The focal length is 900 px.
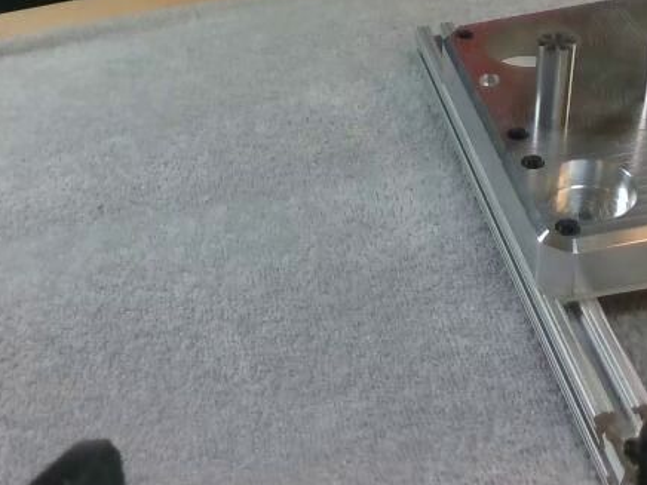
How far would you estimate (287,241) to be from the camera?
45.8 cm

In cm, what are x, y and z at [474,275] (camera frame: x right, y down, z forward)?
(7.1, 1.6, 42.8)

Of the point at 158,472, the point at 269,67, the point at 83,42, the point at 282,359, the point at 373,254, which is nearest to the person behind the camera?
the point at 158,472

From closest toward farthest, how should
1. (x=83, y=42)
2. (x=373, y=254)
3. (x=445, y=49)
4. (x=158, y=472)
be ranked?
1. (x=158, y=472)
2. (x=373, y=254)
3. (x=445, y=49)
4. (x=83, y=42)

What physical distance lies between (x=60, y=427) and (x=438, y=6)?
375mm

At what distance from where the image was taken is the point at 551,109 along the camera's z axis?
0.41m

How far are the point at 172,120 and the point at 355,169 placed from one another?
12.4 centimetres

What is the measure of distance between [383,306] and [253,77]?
0.700 feet

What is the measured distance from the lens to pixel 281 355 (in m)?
0.40

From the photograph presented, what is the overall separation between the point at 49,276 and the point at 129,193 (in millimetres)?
67

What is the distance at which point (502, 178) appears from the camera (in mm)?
409

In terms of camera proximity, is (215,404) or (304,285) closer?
(215,404)

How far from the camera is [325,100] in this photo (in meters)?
0.54

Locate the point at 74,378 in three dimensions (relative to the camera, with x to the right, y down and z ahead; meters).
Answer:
(-0.110, 0.060, 0.407)

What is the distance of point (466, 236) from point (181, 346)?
148 millimetres

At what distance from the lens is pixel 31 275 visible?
458 millimetres

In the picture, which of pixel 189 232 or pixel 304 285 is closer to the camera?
pixel 304 285

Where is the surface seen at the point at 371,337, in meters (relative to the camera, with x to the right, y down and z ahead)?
(0.022, 0.043, 0.406)

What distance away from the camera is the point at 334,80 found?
0.56m

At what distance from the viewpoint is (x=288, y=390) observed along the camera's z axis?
1.278 feet

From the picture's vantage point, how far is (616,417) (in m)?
0.34

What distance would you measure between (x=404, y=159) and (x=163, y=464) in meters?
0.21

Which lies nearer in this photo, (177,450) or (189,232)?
(177,450)
